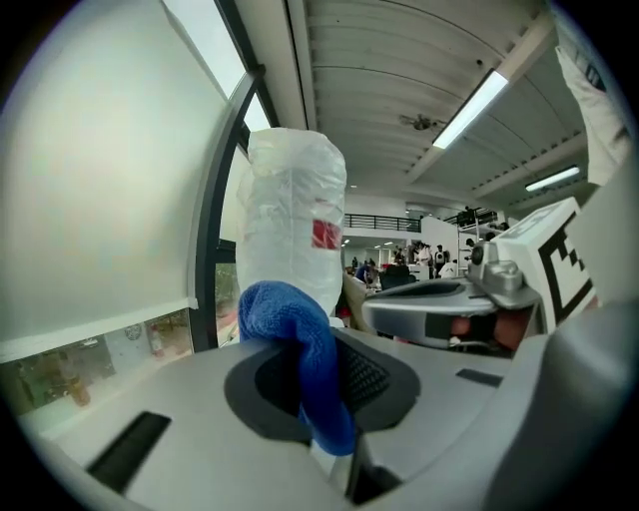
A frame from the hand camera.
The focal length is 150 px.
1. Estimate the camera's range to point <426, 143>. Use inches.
65.1 inches or so.
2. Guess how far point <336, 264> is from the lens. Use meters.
0.313 meters.
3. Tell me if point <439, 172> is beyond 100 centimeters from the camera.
yes
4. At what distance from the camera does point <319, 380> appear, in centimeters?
Roughly 7.9 centimeters from the viewpoint.
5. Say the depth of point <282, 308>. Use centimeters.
It's about 8.0 centimeters away.
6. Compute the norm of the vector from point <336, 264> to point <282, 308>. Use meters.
It comes to 0.240 meters.
